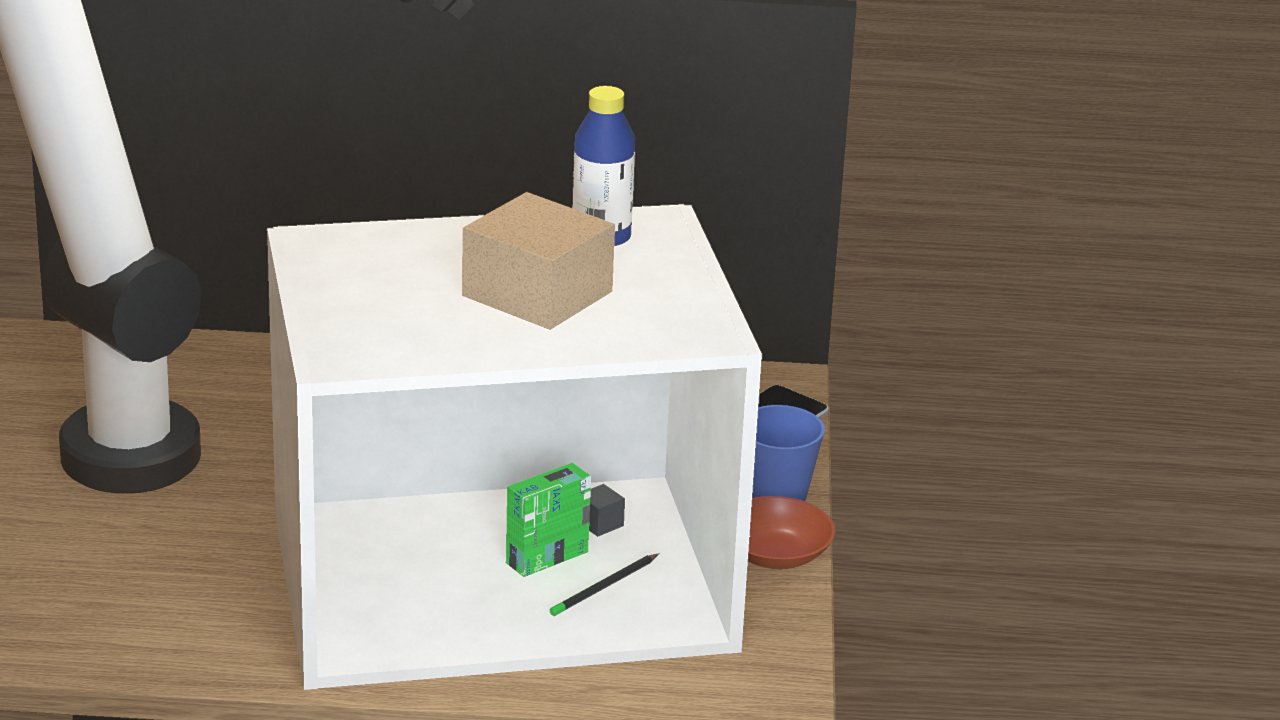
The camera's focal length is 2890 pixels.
What distance separates the bowl at pixel column 787, row 532 from the camera?
1. 164 centimeters
2. 272 centimeters
3. 450 centimeters
Answer:
2
Under 100 centimeters from the camera, the cube at pixel column 605, row 510?
1. Yes
2. No
Answer:
2
Can you estimate how far the box at pixel column 537, row 260 is from the pencil at pixel column 602, row 584?
1. 13 centimeters
2. 58 centimeters
3. 35 centimeters
4. 22 centimeters
Answer:
3
How far apart, point to point, are the bowl at pixel column 787, row 532 and the cube at pixel column 605, row 510?
1. 18 centimeters
2. 9 centimeters
Answer:
1
